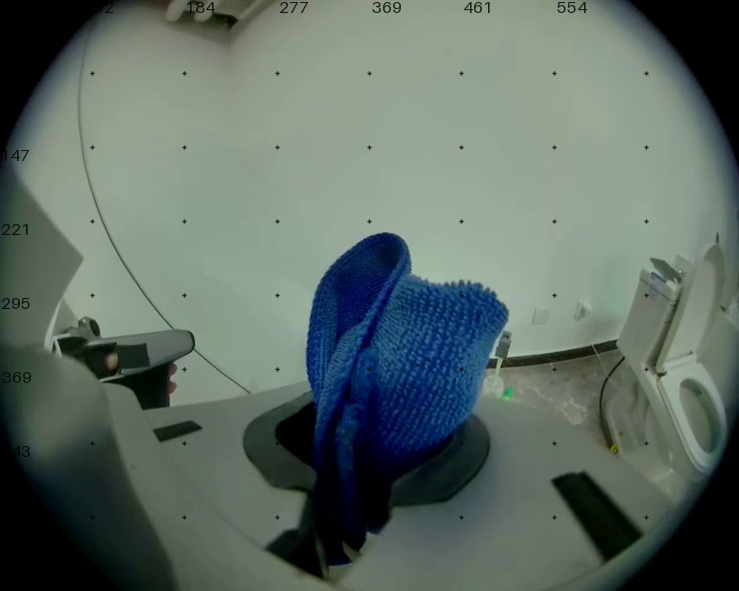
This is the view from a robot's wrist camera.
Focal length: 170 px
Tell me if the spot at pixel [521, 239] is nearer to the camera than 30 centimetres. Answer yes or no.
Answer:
no
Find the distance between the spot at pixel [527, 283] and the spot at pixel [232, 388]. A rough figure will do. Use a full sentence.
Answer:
distance from the spot at pixel [527, 283] to the spot at pixel [232, 388] is roughly 138 centimetres
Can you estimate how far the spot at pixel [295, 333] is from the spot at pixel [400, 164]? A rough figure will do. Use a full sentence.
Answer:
Between the spot at pixel [400, 164] and the spot at pixel [295, 333], the distance is 100 centimetres.
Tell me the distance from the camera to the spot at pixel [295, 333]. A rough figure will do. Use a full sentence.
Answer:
The distance between the lens and the spot at pixel [295, 333] is 98 centimetres.
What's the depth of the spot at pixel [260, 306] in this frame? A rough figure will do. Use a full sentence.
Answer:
The distance between the camera and the spot at pixel [260, 306] comes out to 81 centimetres.
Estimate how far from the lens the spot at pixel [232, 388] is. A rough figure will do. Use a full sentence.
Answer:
In this image, the depth of the spot at pixel [232, 388] is roughly 60 centimetres.
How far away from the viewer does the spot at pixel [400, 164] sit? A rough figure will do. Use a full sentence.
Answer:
In camera coordinates, the spot at pixel [400, 164] has a depth of 56 centimetres.
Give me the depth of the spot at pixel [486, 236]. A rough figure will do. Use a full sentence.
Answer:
The spot at pixel [486, 236] appears at a camera distance of 59 centimetres.
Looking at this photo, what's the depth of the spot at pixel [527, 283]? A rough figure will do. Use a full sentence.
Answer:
The image puts the spot at pixel [527, 283] at a depth of 61 centimetres.
